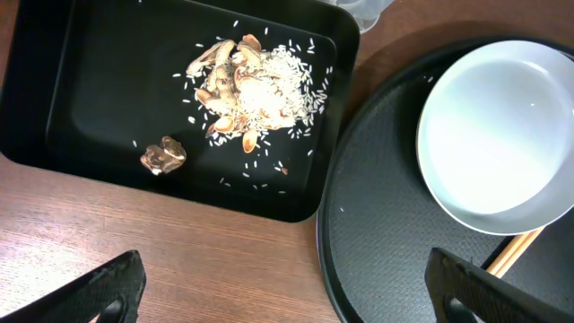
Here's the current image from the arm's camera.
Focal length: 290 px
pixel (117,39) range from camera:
27 centimetres
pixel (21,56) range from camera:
23 centimetres
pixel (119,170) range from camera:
27 centimetres
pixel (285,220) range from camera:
25 centimetres
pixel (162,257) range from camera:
28 centimetres
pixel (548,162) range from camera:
30 centimetres
